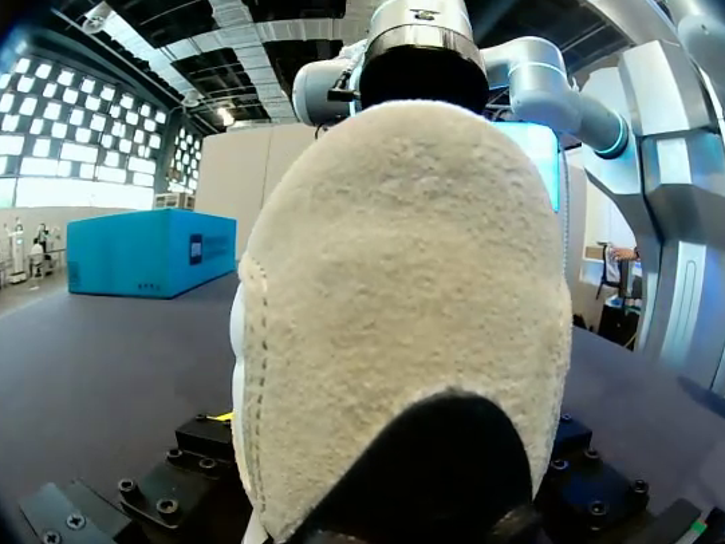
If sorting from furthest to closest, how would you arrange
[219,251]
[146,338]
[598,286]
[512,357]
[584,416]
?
[598,286] > [219,251] > [146,338] > [584,416] > [512,357]

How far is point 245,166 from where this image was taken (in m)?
2.321

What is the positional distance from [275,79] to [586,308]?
547.9 cm

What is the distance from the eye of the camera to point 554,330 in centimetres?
4.5

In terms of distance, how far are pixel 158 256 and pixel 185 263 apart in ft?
0.217

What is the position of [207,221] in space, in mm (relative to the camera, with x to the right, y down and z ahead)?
(-314, -106, 506)

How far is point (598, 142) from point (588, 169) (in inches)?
4.74

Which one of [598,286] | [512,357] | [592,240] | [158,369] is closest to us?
[512,357]

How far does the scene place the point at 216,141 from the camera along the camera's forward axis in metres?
2.299

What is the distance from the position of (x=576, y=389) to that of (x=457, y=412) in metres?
0.218

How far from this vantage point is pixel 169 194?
336.4cm

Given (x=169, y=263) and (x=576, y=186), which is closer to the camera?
(x=169, y=263)

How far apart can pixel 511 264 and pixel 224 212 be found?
108.27 inches

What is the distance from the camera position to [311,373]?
4.2 centimetres

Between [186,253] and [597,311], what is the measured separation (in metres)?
3.100

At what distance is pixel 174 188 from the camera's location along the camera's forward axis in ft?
15.530

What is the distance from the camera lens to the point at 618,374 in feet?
0.591

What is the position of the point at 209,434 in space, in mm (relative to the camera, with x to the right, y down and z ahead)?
(-44, 44, 61)

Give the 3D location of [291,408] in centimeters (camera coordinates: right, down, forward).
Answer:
(-1.2, 2.2, 4.1)

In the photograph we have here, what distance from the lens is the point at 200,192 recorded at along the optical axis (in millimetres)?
2378

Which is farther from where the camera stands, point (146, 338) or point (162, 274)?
point (162, 274)

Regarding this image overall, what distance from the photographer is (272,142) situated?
227.9cm

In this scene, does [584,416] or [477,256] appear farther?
[584,416]
